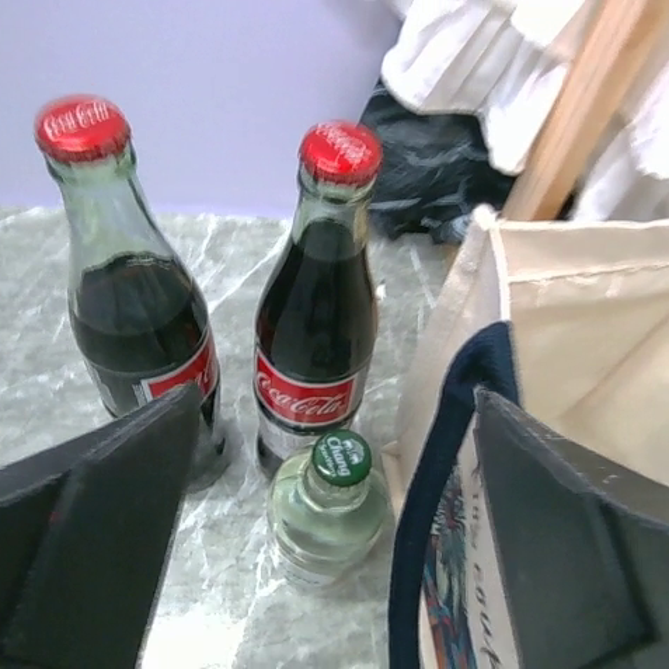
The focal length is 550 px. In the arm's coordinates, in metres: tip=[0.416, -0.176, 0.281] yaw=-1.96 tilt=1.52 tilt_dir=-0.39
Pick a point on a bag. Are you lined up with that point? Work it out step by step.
Bag: at (643, 348)
Spot straight below the gripper: (291, 565)
Error right in the picture ≈ 0.192 m
Error up in the picture ≈ 0.115 m
Picture right, in the arm's axes = (cos(yaw), sin(yaw)) = (cos(-1.96), sin(-1.96)) = (-0.379, -0.925)
Picture up, in the arm's axes = (-sin(yaw), cos(yaw)) = (0.925, -0.379)
Move = error right × picture right + error up × picture up = 0.192 × (-0.379, -0.925) + 0.115 × (0.925, -0.379) = (0.034, -0.221) m
Goal = tip + move = (0.416, -0.176) + (0.034, -0.221) = (0.450, -0.397) m
Length of the move = √(0.034² + (-0.221)²) = 0.224 m
Lined up (within 0.02 m)? 0.224 ≥ 0.02, so no
